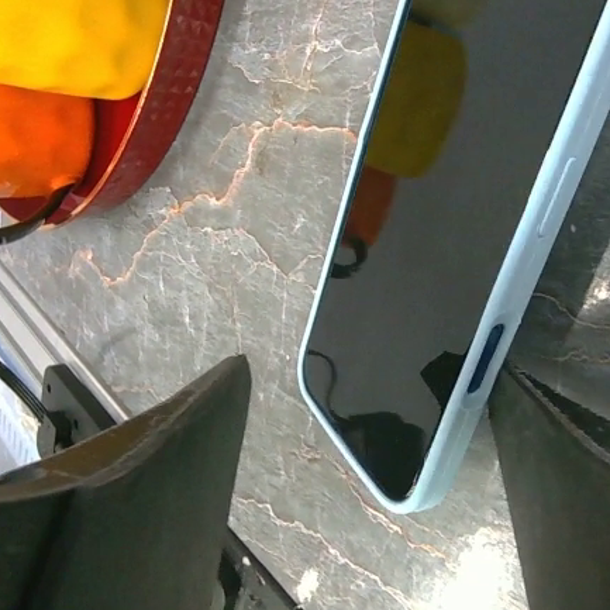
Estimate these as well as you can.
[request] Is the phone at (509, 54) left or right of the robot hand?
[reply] For the phone, it's right.
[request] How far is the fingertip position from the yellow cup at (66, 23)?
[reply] About 17.8 centimeters from the yellow cup at (66, 23).
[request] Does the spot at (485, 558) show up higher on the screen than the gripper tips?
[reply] No.
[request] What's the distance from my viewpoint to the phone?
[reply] Approximately 11.8 centimeters.
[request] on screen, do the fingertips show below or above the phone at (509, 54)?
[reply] The fingertips appear below the phone at (509, 54) in the picture.
